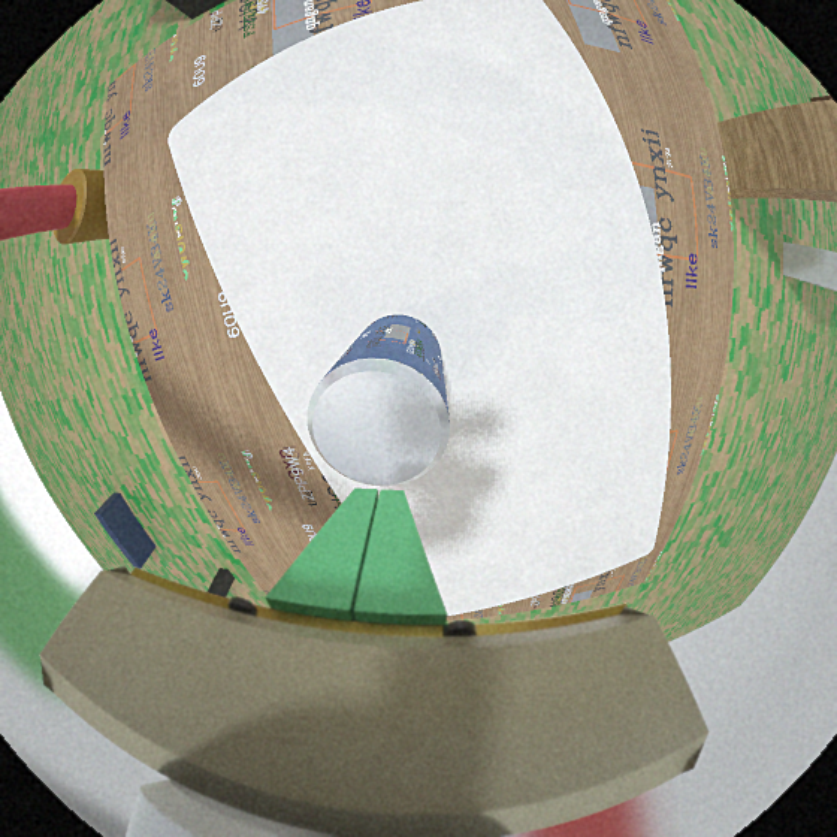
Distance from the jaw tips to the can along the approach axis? 2.1 in
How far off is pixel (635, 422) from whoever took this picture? 10.7 in
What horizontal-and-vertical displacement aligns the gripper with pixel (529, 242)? right by 3.6 in; up by 3.7 in
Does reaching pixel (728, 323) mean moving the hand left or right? right
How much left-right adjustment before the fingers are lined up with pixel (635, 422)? right by 8.8 in
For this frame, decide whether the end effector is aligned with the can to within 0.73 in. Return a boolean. true
